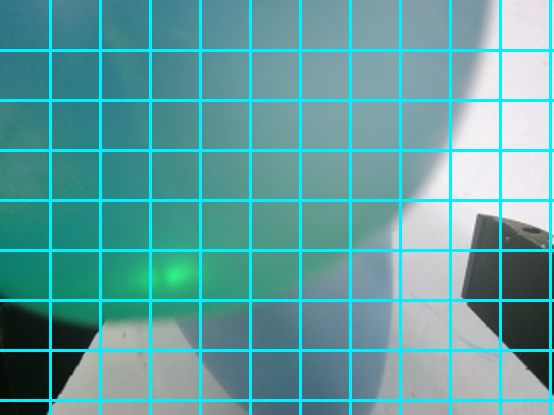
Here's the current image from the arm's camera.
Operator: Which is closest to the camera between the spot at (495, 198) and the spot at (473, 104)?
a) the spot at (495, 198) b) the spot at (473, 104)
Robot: a
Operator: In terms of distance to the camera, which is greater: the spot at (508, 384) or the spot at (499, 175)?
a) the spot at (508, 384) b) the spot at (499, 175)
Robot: b
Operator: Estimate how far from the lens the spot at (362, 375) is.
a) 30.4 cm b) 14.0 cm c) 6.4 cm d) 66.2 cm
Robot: b
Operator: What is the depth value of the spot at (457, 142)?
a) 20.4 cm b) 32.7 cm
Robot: a
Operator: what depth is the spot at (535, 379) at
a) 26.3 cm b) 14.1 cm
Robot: b
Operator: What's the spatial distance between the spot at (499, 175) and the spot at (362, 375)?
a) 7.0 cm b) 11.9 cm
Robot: b
